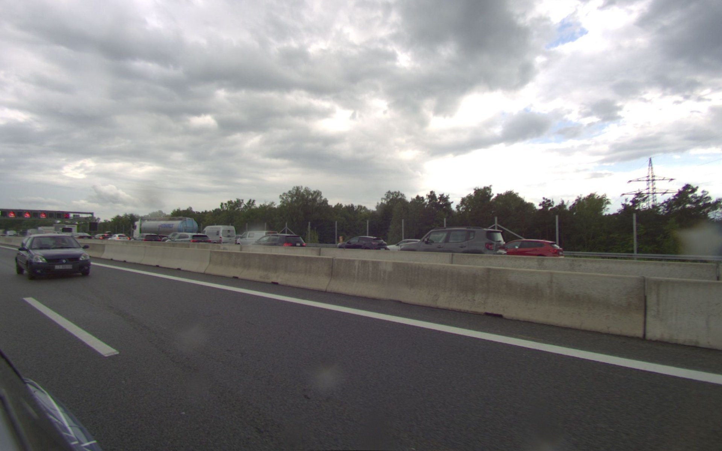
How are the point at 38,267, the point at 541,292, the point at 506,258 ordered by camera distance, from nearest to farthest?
1. the point at 541,292
2. the point at 506,258
3. the point at 38,267

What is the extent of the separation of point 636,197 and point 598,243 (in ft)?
27.0

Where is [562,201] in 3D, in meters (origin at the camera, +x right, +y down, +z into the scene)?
(41.84, -4.42, 75.85)

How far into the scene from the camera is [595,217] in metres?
58.9

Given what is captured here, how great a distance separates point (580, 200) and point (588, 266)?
6117 cm

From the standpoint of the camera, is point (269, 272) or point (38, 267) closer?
point (269, 272)

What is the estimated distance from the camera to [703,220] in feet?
164

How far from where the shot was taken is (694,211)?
168ft

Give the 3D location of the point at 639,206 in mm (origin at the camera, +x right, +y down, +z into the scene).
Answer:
(41174, -2531, 54475)

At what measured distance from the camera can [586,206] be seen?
61.2 meters

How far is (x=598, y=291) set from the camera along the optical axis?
5417 millimetres

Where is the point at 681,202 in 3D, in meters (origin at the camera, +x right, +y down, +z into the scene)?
(43.70, -2.92, 50.33)

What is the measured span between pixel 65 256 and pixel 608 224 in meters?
68.5

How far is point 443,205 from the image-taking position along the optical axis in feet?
253

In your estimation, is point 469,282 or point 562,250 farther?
point 562,250

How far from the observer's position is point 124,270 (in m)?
14.9

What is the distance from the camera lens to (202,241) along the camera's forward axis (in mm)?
27186

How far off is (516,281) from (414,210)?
230 feet

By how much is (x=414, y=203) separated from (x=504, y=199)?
17.4m

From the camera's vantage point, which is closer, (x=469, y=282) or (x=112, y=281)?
(x=469, y=282)

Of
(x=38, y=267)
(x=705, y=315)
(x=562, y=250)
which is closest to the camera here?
(x=705, y=315)

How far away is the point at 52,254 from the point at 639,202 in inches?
2624

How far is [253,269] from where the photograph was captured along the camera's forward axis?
11.1 meters
